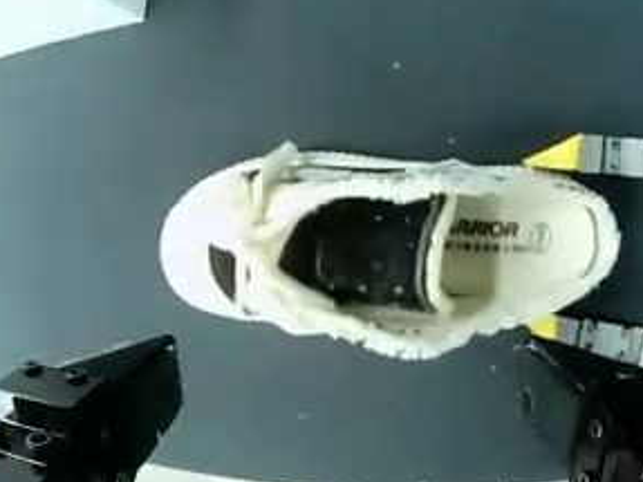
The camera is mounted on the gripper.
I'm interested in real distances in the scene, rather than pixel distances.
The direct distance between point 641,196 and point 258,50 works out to 11 inches.
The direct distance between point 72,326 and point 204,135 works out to 8 inches.
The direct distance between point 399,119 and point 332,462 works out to 9 inches.
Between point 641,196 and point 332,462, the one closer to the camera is point 641,196.
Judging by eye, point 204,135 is 12 inches from the camera.
